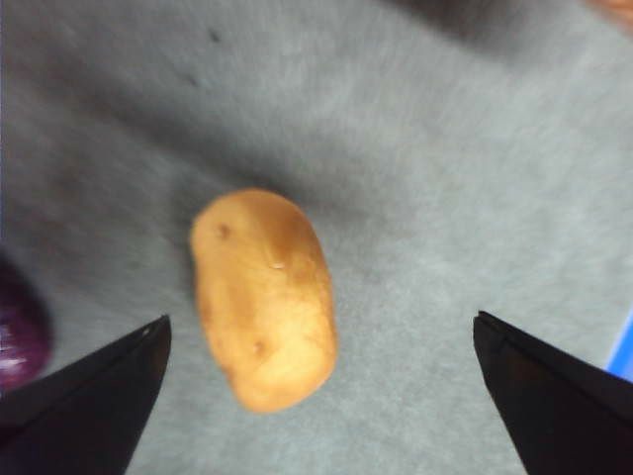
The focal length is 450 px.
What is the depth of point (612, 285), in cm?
23.0
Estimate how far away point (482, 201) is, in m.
0.226
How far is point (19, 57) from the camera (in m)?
0.217
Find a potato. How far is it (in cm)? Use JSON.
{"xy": [265, 296], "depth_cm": 17.4}
